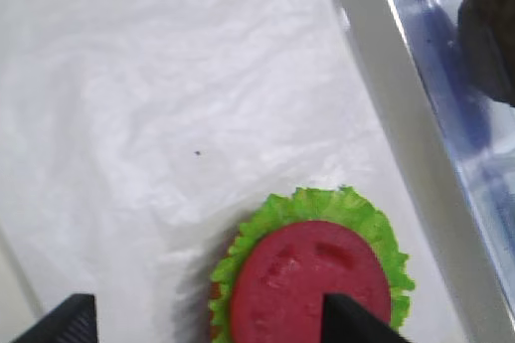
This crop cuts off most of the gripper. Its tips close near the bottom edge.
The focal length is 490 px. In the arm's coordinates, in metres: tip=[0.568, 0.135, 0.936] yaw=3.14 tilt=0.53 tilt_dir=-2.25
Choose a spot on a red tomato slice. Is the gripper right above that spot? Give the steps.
Red tomato slice: at (307, 298)
Spot straight below the gripper: (124, 284)
Gap right in the picture ≈ 0.080 m
Gap up in the picture ≈ -0.008 m
Picture right, in the arm's axes = (cos(yaw), sin(yaw)) = (cos(3.14), sin(3.14)) = (-1.000, 0.002)
Picture up, in the arm's axes = (-sin(yaw), cos(yaw)) = (-0.002, -1.000)
Move = gap right × picture right + gap up × picture up = 0.080 × (-1.000, 0.002) + (-0.008) × (-0.002, -1.000) = (-0.080, 0.008) m
Goal = tip + move = (0.568, 0.135) + (-0.080, 0.008) = (0.488, 0.143) m
Length of the move = √((-0.080)² + 0.008²) = 0.080 m
Lined up (within 0.02 m)? 0.080 ≥ 0.02, so no
